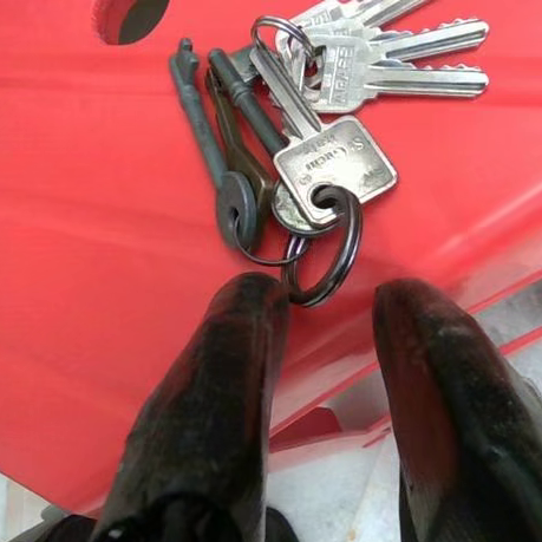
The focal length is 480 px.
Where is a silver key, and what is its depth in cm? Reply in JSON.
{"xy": [353, 79], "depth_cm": 11.7}
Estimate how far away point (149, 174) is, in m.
0.141
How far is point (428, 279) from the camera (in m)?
0.108
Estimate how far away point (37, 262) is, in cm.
15.5
